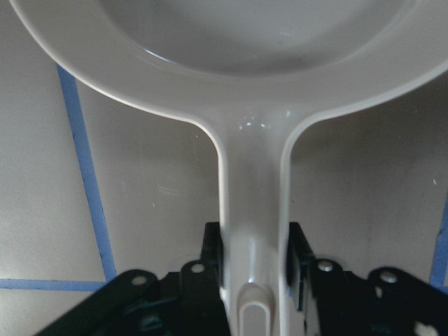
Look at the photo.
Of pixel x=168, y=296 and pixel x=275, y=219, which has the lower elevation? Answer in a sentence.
Of pixel x=168, y=296 and pixel x=275, y=219, pixel x=275, y=219 is lower.

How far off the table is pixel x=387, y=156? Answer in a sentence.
Relative to the table, the height of pixel x=387, y=156 is 0.0 inches.

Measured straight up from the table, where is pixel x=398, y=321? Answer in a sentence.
Pixel x=398, y=321 is 4.8 inches above the table.

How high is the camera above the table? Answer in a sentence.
The camera is 7.8 inches above the table.

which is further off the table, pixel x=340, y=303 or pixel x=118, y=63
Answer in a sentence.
Of pixel x=340, y=303 and pixel x=118, y=63, pixel x=340, y=303 is higher.

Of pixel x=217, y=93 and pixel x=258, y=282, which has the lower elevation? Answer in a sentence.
The one that's lower is pixel x=217, y=93.

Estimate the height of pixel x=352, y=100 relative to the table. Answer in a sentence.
Relative to the table, the height of pixel x=352, y=100 is 2.2 inches.

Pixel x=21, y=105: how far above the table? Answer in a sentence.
Pixel x=21, y=105 is 0.0 inches above the table.

